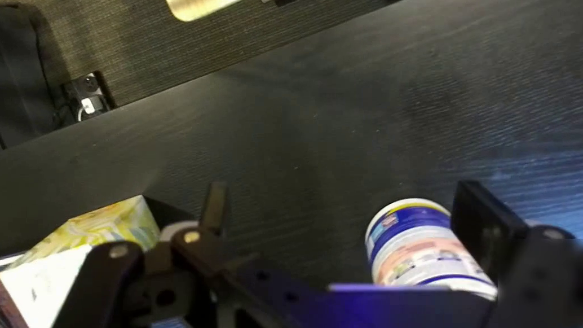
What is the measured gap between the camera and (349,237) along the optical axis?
523mm

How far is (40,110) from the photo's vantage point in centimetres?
114.3

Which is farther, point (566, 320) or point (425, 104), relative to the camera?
point (425, 104)

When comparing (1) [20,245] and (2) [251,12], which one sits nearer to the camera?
(1) [20,245]

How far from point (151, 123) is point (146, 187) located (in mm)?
84

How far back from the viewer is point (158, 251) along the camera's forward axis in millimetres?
114

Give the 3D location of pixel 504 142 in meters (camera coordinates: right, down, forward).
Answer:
(0.236, -0.024, 0.476)

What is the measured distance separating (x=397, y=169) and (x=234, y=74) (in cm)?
21.8

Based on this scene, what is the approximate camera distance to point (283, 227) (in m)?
0.524

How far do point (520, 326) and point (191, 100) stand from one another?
0.444 metres

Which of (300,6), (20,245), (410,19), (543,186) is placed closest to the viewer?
(410,19)

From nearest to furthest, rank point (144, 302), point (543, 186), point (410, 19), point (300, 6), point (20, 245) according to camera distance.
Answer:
point (144, 302)
point (410, 19)
point (543, 186)
point (20, 245)
point (300, 6)

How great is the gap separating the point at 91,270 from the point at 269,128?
1.293ft

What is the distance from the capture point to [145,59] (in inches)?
46.93

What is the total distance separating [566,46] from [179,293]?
47.9cm

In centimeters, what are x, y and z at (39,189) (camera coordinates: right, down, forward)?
(-33.2, 3.3, 52.7)

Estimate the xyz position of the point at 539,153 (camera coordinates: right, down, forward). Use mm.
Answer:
(275, -12, 479)

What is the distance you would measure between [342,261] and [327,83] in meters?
0.227

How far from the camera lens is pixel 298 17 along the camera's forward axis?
1129mm

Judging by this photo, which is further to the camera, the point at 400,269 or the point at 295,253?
the point at 295,253

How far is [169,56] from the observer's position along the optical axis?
1.186 metres

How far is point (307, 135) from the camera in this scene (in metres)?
0.484

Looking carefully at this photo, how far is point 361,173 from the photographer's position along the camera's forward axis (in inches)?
19.51
